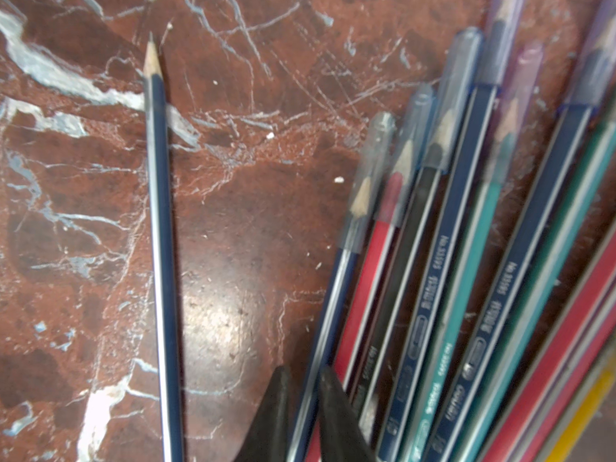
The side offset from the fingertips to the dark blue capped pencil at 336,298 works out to 1.2 cm right.
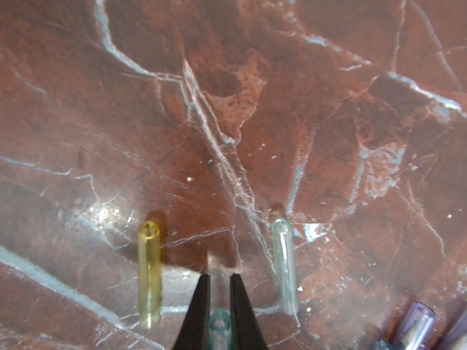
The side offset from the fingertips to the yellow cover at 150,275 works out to 3.1 cm left.
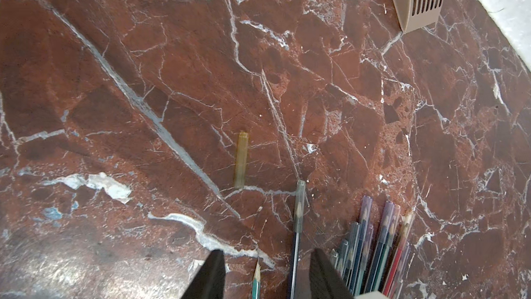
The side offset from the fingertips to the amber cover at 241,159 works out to 2.3 cm left.
